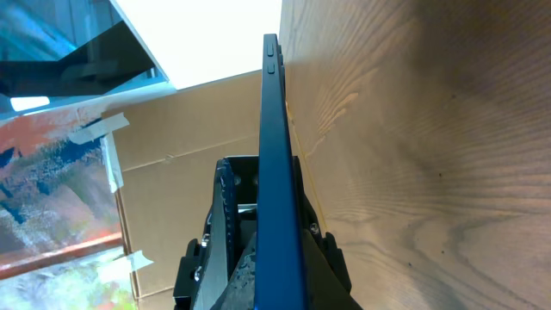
Query: Need depth of point (279, 249) from the camera.
A) 1.5 centimetres
B) 6.7 centimetres
C) 13.8 centimetres
D) 3.2 centimetres
Result: B
Query: Where along the depth axis is point (368, 63), counting from the camera?
A) 49.9 centimetres
B) 35.4 centimetres
Result: B
Query: What's the 3D distance point (368, 63) to point (279, 249)?
A) 15.9 centimetres
B) 23.3 centimetres
C) 34.1 centimetres
D) 50.0 centimetres
Result: C
Query: How much more remote from the camera is point (139, 127) than point (534, 96)?
A) 69.5 centimetres
B) 35.0 centimetres
C) 17.7 centimetres
Result: A
Query: Between point (418, 16) and point (263, 25), which is nearer the lens?
A) point (418, 16)
B) point (263, 25)
Result: A
Query: From this vantage point, how far off is point (243, 17)?
A) 68.3 centimetres
B) 33.9 centimetres
Result: A
